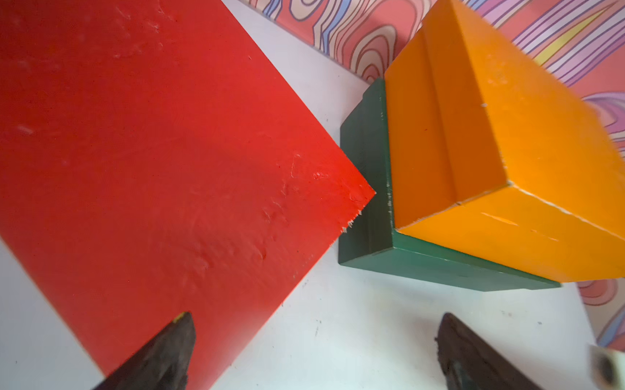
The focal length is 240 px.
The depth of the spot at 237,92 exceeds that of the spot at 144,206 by 69 millimetres.
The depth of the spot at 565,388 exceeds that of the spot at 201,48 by 230 millimetres.
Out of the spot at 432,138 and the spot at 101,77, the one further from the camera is the spot at 432,138.
